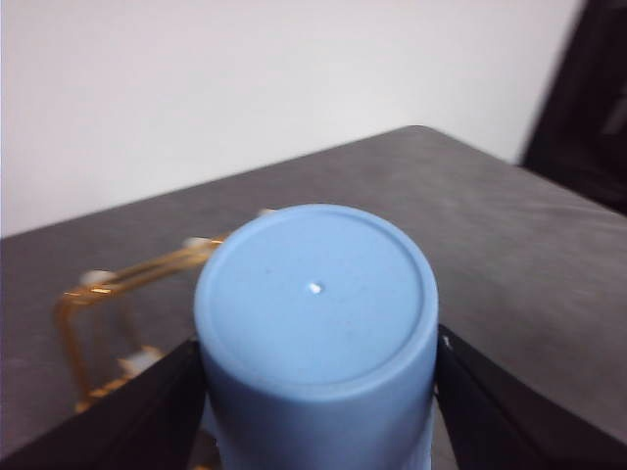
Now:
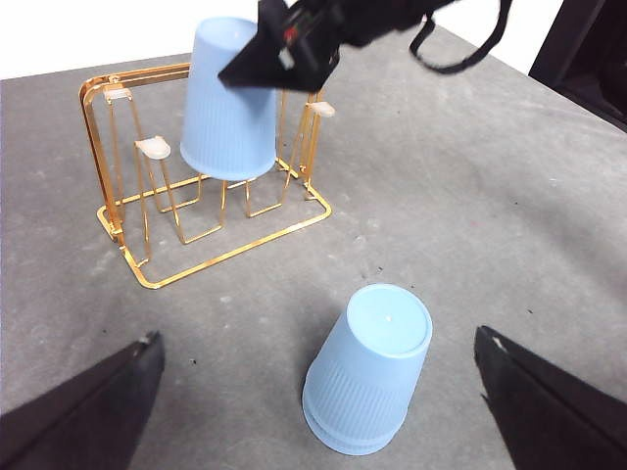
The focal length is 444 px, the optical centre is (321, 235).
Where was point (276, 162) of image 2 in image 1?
hidden
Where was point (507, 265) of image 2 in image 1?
hidden
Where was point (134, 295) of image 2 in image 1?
out of view
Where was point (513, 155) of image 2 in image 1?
[535, 267]
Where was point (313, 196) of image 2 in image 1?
hidden
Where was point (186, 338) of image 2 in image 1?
out of view
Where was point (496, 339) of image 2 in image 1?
on the gripper
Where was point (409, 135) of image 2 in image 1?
hidden
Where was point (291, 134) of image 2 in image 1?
hidden
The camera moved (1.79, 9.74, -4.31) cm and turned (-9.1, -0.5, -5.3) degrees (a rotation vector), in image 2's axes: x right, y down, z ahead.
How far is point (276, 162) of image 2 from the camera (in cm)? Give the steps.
Match in image 1: hidden, so can't triangulate
Depth ≈ 58.6 cm
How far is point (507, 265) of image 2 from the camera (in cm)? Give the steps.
Match in image 1: hidden, so can't triangulate
Depth ≈ 52.1 cm
